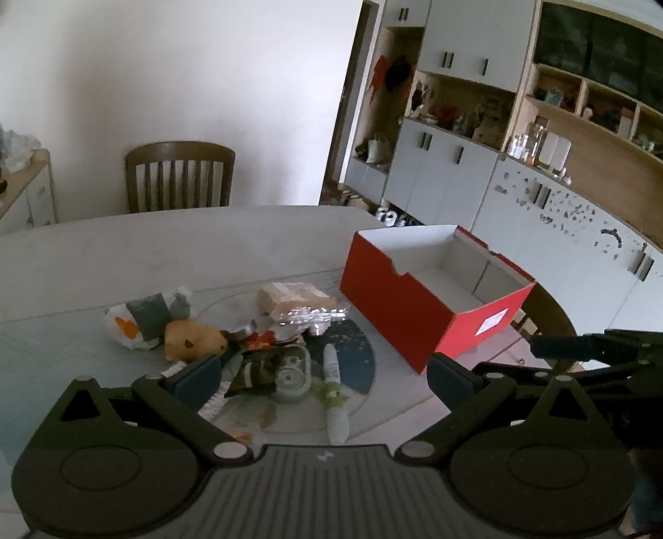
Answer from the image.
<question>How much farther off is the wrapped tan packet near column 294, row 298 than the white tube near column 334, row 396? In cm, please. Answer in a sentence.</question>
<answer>Depth difference is 6cm.</answer>
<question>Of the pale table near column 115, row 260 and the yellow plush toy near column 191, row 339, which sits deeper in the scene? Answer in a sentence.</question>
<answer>I think the pale table.</answer>
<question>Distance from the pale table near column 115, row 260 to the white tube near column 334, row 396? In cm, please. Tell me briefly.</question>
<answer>Just about 45cm.</answer>
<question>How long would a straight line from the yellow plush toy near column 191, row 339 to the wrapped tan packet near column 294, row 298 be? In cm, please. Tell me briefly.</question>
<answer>About 14cm apart.</answer>
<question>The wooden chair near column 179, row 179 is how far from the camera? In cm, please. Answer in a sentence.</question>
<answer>It's 121cm away.</answer>
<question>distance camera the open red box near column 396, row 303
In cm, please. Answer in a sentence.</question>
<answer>The camera is 45cm from the open red box near column 396, row 303.</answer>
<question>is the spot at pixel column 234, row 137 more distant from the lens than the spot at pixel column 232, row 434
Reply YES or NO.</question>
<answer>YES</answer>
